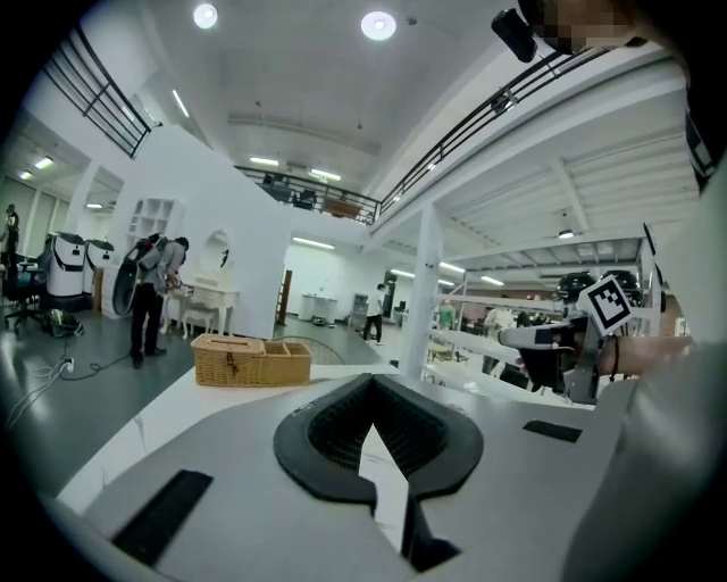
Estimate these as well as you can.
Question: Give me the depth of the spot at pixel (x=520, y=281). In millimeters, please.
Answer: About 4907 mm.

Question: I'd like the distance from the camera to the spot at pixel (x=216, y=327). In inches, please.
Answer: About 71.9 in.

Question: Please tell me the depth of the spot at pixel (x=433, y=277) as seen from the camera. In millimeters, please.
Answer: About 2084 mm.

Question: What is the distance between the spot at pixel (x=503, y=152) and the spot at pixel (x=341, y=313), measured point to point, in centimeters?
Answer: About 523.1 cm.

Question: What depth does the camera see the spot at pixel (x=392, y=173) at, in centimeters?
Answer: About 523.4 cm.

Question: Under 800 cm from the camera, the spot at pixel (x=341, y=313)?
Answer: Yes.

